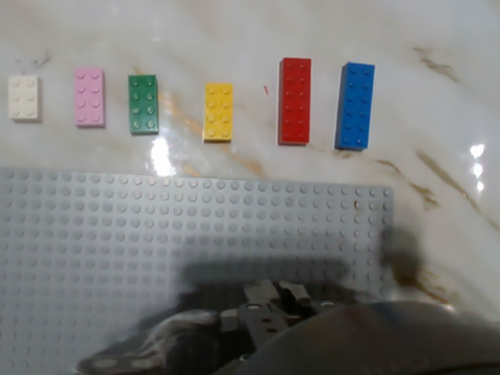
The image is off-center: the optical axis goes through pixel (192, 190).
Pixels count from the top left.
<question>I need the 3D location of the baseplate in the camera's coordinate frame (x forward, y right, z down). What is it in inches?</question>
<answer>(10.4, -3.8, 1.6)</answer>
